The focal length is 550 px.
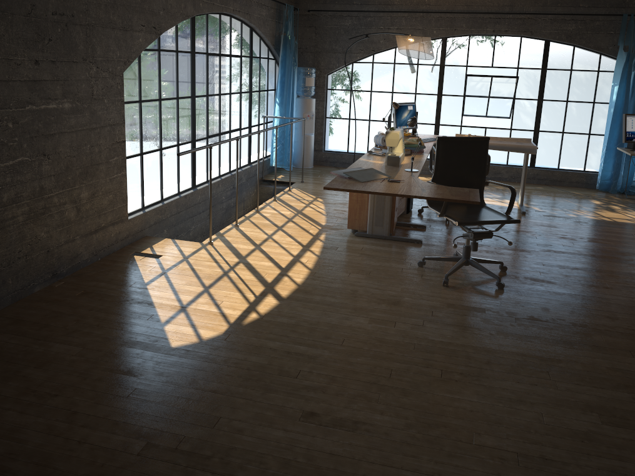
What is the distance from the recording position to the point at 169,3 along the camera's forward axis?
460 cm

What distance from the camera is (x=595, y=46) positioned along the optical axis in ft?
23.1

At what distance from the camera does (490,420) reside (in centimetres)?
250

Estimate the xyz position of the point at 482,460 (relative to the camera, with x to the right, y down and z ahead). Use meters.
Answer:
(0.65, 0.87, 2.26)

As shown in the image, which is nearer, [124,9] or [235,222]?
[124,9]

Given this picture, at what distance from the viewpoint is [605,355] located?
10.2 feet

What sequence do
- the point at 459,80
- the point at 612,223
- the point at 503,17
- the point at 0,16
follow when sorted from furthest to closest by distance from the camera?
the point at 459,80 → the point at 503,17 → the point at 612,223 → the point at 0,16

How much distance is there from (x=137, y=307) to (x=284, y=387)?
1.24 metres

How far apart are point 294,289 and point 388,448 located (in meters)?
1.63

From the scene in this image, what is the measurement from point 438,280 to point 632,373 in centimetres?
141

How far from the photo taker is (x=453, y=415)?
8.30ft

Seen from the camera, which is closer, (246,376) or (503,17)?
(246,376)

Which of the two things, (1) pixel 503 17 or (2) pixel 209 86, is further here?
(2) pixel 209 86

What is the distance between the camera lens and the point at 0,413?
2408mm

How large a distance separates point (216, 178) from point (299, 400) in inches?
156

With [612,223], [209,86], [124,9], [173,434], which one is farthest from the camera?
[209,86]

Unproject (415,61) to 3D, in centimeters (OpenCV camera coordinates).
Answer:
(402, -720, 2202)

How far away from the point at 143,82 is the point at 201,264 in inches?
1024

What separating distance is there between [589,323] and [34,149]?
3.59m

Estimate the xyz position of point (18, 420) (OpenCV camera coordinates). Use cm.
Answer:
(-124, 75, 237)

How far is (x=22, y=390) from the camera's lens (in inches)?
101

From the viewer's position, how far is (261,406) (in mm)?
2527

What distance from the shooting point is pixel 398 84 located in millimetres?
22319
